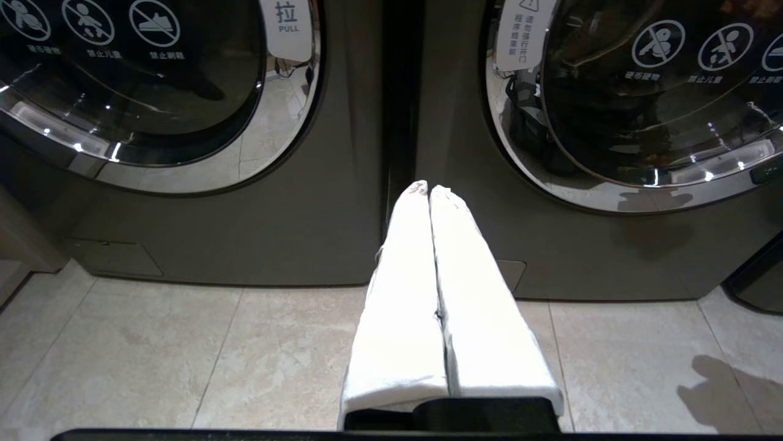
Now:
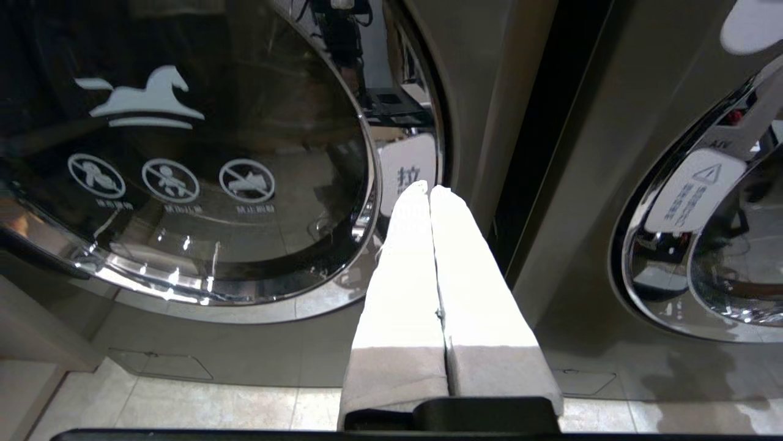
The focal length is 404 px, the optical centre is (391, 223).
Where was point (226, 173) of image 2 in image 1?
[135, 12]
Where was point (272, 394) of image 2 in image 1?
[219, 293]
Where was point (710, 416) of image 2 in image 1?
[623, 316]
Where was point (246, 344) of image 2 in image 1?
[185, 225]
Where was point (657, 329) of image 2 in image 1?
[546, 200]
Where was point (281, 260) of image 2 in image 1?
[200, 120]
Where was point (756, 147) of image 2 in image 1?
out of view
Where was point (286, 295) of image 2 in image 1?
[207, 156]
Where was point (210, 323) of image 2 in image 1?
[148, 198]
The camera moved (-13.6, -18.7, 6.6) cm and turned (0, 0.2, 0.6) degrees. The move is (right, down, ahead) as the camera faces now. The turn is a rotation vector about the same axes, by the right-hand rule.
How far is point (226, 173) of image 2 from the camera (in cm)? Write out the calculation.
In image 1: (135, 12)
Lens distortion: small
With the camera's turn undone = (135, 12) rotated by (0, -0.2, -0.6) degrees = (131, 14)
Shift in y = 14 - 173 = -159 px
Pixels from centre = 14 - 223 = -209 px
Depth = (focal length × move down - pixels from centre × move ahead) / shift = (404 × (-18.7) - (-209) × 6.6) / (-159) = (-7554.8 - (-1379.4)) / (-159) = -6175.4 / (-159) = 38.8 cm
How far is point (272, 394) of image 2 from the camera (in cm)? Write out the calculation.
In image 1: (219, 293)
Lens distortion: small
With the camera's turn undone = (219, 293) rotated by (0, -0.2, -0.6) degrees = (218, 295)
Shift in y = 295 - 394 = -99 px
Pixels from centre = 295 - 223 = 72 px
Depth = (focal length × move down - pixels from centre × move ahead) / shift = (404 × (-18.7) - 72 × 6.6) / (-99) = (-7554.8 - 475.2) / (-99) = -8030 / (-99) = 81.1 cm
